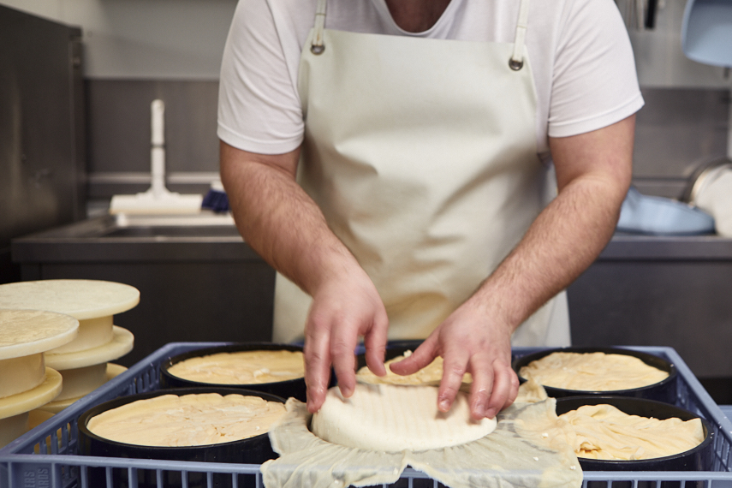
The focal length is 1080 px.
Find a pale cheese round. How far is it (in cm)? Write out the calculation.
Position in the image: (187, 420)
Edges: (86, 425), (283, 413)
Size in pixels = √((283 − 86)² + (425 − 413)²) = 197 px
Actual size ≈ 19.0 cm
Depth = focal length × actual size ÷ size in pixels = 1080 × 19.0 ÷ 197 = 104.2 cm
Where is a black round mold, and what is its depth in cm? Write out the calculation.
Position in the image: (173, 477)
Edges: (87, 472), (276, 456)
Size in pixels = √((276 − 87)² + (472 − 456)²) = 190 px
Actual size ≈ 16.4 cm
Depth = focal length × actual size ÷ size in pixels = 1080 × 16.4 ÷ 190 = 93.2 cm
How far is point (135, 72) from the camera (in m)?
2.496
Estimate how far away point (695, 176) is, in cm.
260.7
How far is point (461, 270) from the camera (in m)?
1.424
